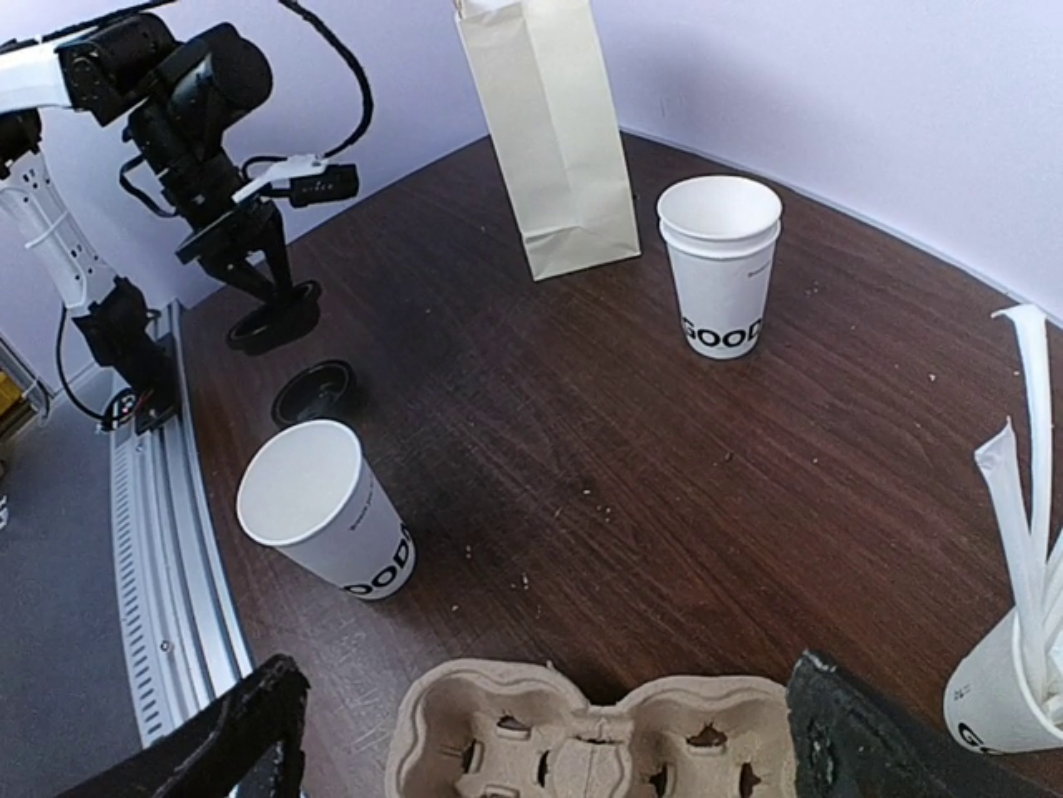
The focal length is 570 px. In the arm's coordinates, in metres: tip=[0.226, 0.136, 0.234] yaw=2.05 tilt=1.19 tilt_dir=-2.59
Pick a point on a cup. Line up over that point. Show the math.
Cup: pixel (311, 499)
Where the gripper would land: (627, 775)
Offset right in the picture ≈ -0.157 m
Offset up in the picture ≈ 0.139 m
Picture right, in the arm's axes = (cos(yaw), sin(yaw)) = (cos(2.05), sin(2.05)) = (-0.461, 0.887)
Picture up, in the arm's axes = (-sin(yaw), cos(yaw)) = (-0.887, -0.461)
Move = offset right × picture right + offset up × picture up = -0.157 × (-0.461, 0.887) + 0.139 × (-0.887, -0.461) = (-0.051, -0.203) m
Goal = tip + move = (0.226, 0.136) + (-0.051, -0.203) = (0.175, -0.067) m
Length of the move = √((-0.051)² + (-0.203)²) = 0.209 m
Lined up already (within 0.02 m)? 0.209 ≥ 0.02, so no
